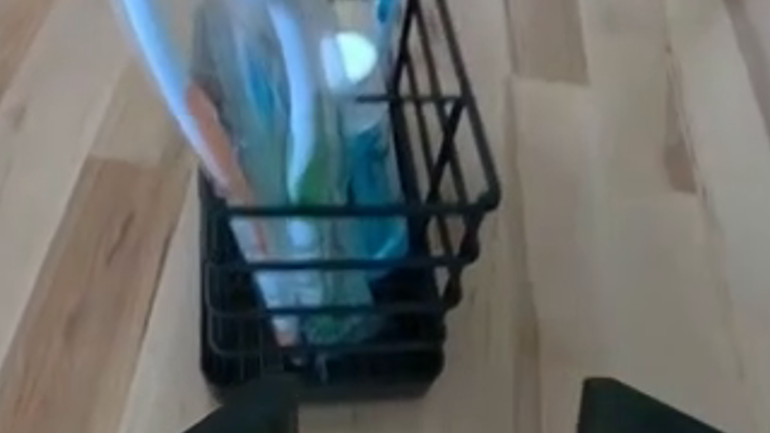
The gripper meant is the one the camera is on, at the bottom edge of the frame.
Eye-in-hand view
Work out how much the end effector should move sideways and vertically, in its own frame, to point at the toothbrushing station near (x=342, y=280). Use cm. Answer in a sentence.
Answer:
To line the gripper up with the toothbrushing station near (x=342, y=280) in its own frame, it should move 2cm left and 2cm down.
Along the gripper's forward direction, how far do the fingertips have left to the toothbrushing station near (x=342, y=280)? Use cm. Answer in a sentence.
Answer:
The gripper's remaining advance to be level with the toothbrushing station near (x=342, y=280) is 12cm.
